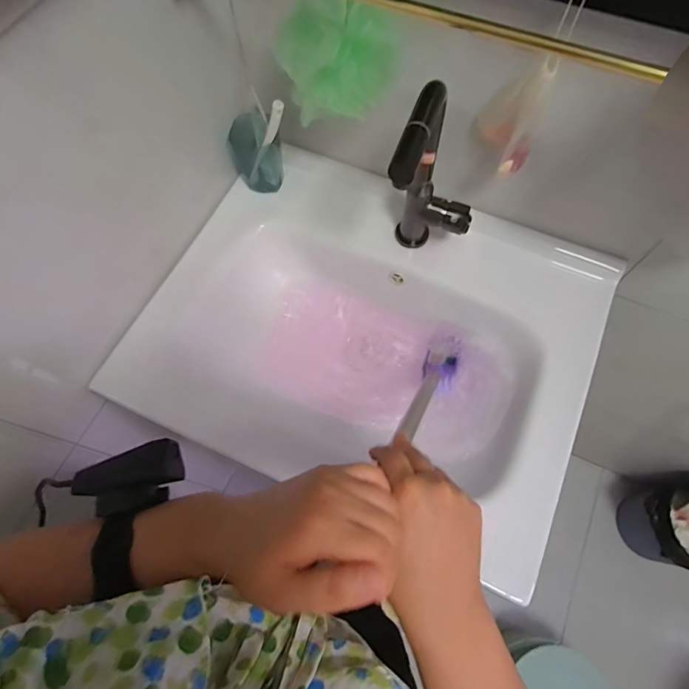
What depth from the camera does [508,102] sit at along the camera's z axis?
19.15 inches

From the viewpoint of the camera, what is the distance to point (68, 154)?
488 mm

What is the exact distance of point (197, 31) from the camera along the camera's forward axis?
52.1cm

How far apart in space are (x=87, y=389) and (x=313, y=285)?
0.372 m

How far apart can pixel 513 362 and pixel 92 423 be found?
2.012 ft

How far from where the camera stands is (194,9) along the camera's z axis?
0.501 meters

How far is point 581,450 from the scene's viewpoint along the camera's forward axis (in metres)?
1.488

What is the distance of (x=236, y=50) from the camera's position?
575 mm

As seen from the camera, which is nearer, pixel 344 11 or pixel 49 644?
pixel 49 644

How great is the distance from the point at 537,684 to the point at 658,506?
0.542 m

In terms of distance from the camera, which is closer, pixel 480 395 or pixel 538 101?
pixel 538 101

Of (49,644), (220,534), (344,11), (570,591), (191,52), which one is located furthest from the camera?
(570,591)

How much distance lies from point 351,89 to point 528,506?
52.4 centimetres

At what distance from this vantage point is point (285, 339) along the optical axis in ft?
2.485

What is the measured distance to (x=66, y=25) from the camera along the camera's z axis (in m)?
0.398

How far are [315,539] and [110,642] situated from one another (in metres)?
0.110

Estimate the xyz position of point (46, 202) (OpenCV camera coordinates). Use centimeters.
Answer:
(-32.3, -15.3, 47.7)

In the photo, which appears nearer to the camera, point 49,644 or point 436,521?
point 49,644

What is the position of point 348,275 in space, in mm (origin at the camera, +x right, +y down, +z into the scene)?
(7, -118, 748)

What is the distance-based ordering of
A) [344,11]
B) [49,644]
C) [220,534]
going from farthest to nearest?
1. [344,11]
2. [220,534]
3. [49,644]

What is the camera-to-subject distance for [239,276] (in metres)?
0.720

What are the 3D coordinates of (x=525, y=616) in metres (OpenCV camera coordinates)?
(0.483, 0.723, 1.170)

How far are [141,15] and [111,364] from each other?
0.421m
